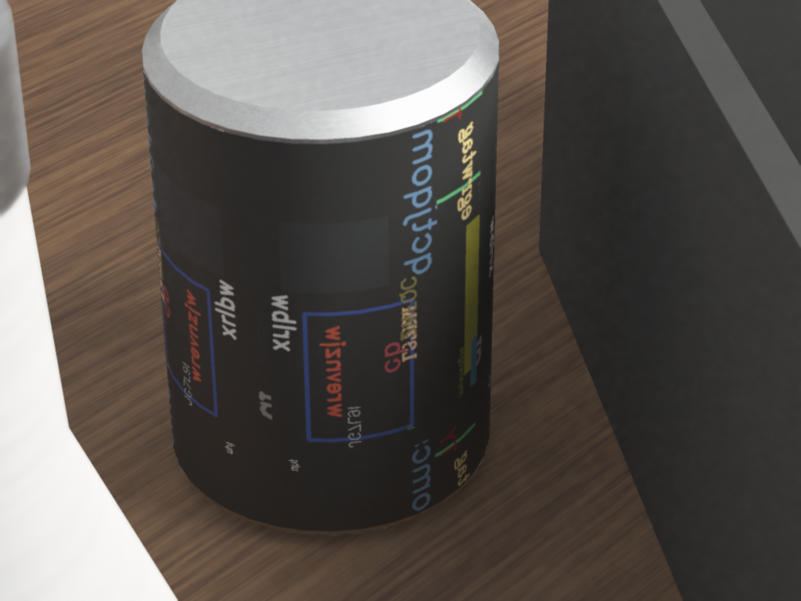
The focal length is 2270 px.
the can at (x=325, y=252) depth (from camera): 457 millimetres
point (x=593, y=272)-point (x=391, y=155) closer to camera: point (x=391, y=155)
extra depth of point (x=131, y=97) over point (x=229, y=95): 215 millimetres
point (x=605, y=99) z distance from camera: 508 millimetres
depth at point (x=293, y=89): 449 millimetres
